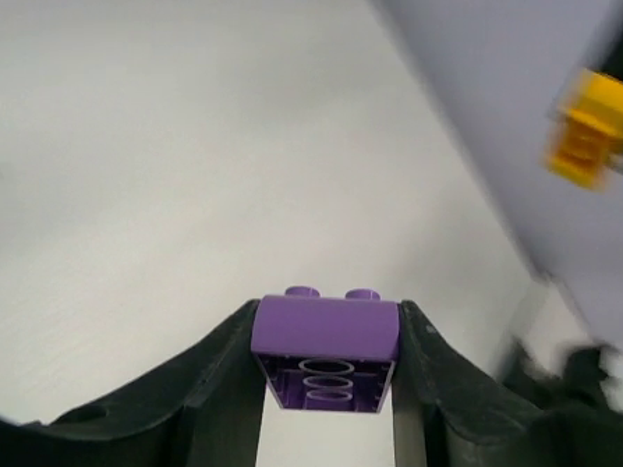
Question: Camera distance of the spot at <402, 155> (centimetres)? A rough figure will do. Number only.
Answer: 69

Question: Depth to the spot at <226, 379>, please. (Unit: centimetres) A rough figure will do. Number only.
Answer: 10

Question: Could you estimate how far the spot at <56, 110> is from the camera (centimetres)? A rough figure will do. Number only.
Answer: 43

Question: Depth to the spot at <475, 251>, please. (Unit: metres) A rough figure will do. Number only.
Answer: 0.72

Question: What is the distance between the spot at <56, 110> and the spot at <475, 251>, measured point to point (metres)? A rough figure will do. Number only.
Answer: 0.52

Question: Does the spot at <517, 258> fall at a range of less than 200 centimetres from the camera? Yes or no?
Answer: yes

